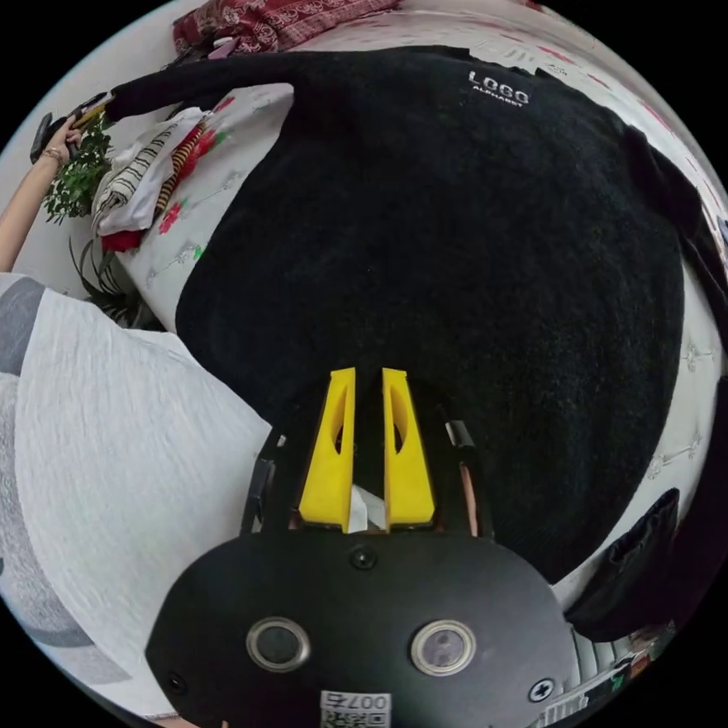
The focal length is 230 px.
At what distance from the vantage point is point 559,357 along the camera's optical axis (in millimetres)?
157

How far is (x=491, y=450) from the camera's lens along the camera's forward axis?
0.546 feet

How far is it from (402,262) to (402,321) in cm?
5.4

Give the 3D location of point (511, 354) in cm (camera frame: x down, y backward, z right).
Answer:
(-0.9, -16.8, 11.9)

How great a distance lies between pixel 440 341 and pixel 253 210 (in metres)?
0.281

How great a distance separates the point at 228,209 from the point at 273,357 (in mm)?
253

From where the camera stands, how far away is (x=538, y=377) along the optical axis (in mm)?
161

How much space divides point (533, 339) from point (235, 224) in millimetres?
364

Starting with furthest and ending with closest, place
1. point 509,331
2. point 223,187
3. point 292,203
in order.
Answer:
point 223,187 → point 292,203 → point 509,331

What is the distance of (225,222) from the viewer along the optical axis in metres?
0.263

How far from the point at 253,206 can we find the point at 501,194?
0.949ft

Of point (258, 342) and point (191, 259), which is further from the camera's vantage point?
point (191, 259)

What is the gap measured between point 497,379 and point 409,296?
0.099 m

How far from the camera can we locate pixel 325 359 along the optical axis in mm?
206

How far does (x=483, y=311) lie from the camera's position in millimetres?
175

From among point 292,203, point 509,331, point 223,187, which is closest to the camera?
point 509,331

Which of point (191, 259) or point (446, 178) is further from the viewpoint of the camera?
point (191, 259)

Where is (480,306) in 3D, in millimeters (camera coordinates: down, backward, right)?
(-48, -175, 95)

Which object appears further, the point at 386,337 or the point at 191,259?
the point at 191,259

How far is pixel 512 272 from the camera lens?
0.553 feet

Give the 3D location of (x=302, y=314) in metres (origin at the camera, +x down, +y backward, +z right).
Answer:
(-0.048, -0.216, -0.058)

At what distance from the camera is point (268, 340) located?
0.225 meters

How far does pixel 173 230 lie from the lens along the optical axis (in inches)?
14.10
